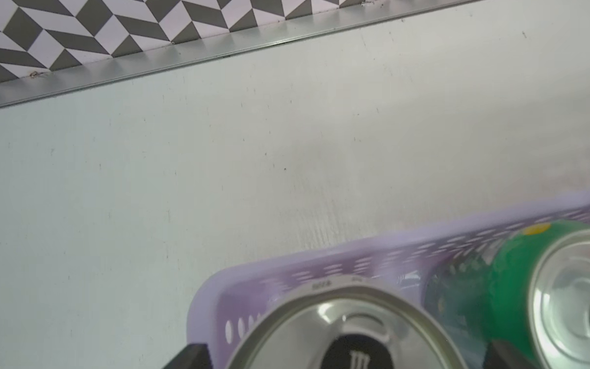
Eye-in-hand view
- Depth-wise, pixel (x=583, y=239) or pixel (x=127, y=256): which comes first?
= pixel (x=583, y=239)
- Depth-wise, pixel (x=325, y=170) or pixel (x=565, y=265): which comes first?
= pixel (x=565, y=265)
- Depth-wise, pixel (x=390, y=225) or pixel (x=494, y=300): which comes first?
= pixel (x=494, y=300)
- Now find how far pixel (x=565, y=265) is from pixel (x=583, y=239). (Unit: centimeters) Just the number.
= 1.1
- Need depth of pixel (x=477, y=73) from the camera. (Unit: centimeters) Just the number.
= 25.8
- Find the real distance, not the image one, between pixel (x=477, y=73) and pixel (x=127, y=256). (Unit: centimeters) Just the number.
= 29.7
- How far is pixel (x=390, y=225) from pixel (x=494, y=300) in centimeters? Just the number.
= 11.5
